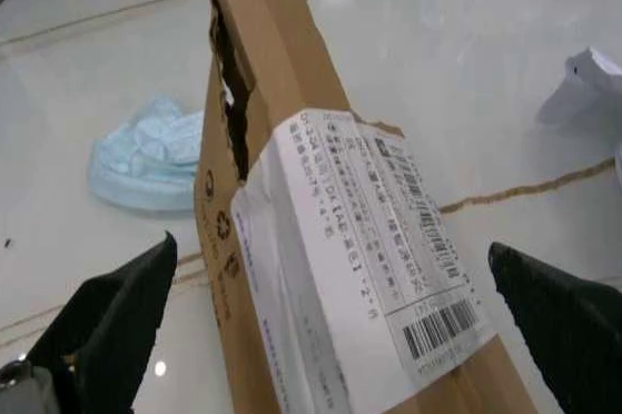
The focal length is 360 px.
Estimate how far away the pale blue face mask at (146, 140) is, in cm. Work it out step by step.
Physical size ≈ 8.4 cm
Edges: (138, 207), (151, 101)
Size in pixels = sqrt((151 - 138)^2 + (207 - 101)^2) = 107 px
Depth = focal length * physical size / size in pixels = 360 * 8.4 / 107 = 28.3 cm
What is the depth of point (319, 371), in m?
0.11
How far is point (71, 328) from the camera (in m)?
0.08
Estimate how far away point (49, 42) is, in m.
0.45
